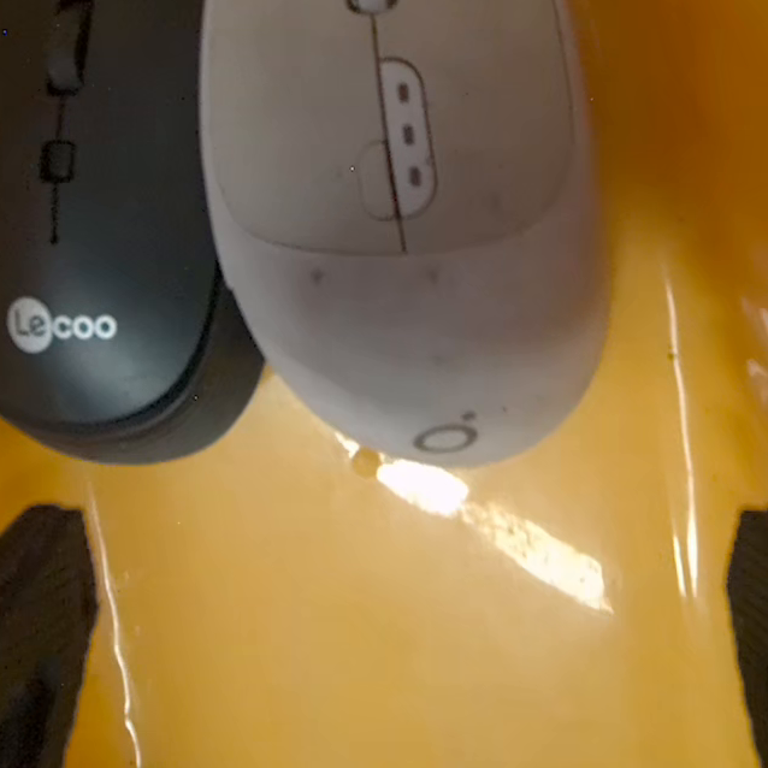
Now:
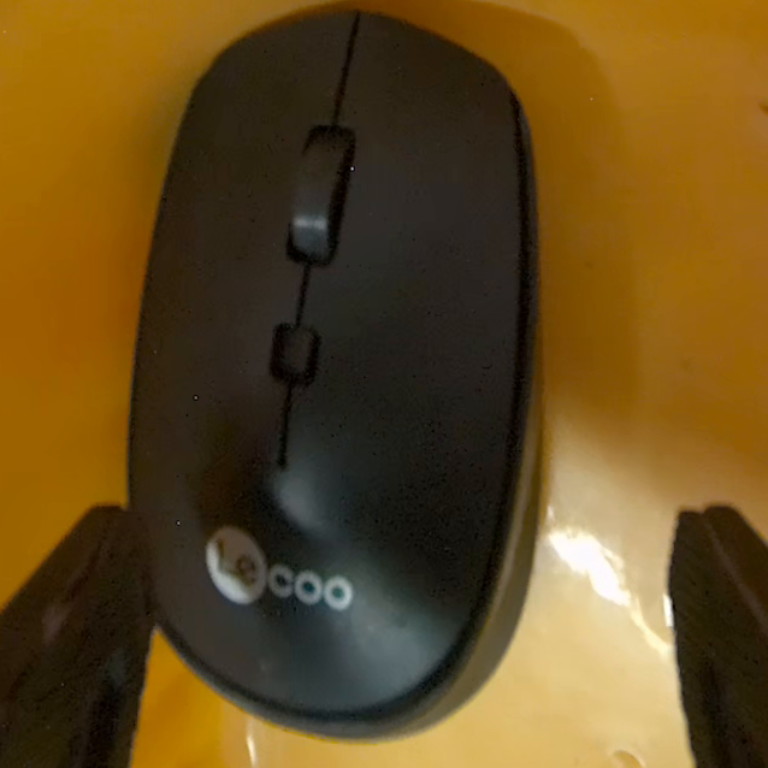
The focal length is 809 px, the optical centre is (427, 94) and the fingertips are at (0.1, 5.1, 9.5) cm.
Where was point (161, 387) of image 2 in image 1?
out of view
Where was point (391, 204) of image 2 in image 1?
[117, 36]
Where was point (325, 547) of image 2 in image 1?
[91, 295]
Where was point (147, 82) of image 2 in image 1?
out of view
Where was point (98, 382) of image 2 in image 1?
out of view
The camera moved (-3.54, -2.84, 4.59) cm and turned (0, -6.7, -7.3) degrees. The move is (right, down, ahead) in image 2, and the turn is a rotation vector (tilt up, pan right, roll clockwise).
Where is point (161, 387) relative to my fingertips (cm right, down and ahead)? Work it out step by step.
Match in image 1: out of view, so can't triangulate
Depth: about 11.5 cm
Right of the camera: about -3.8 cm
Down from the camera: about 3.9 cm
From the fingertips = (right, down, depth) - fingertips = (-3.8, 3.9, 11.5) - (0.1, 5.1, 9.5) = (-3.9, -1.2, 2.0) cm
Would closing now pinch that exact spot? no
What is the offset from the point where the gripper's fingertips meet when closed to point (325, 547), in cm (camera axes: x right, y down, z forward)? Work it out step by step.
Match in image 1: (91, 295)
Lens distortion: small
Corrected for the turn = (91, 295) rotated by (0, 6.7, 7.3) degrees = (176, 250)
Disparity in y = 250 - 547 = -297 px
Pixels from centre = 250 - 94 = 156 px
Depth = (focal length * move down - pixels from centre * move ahead) / disparity = (809 * (-2.84) - 156 * 4.59) / (-297) = (-2297.56 - 716.04) / (-297) = -3013.6 / (-297) = 10.1 cm
Right of the camera: about -1.3 cm
Down from the camera: about 5.2 cm
From the fingertips = (right, down, depth) - fingertips = (-1.3, 5.2, 10.1) - (0.1, 5.1, 9.5) = (-1.4, 0.1, 0.6) cm
Would closing now pinch that exact spot? yes
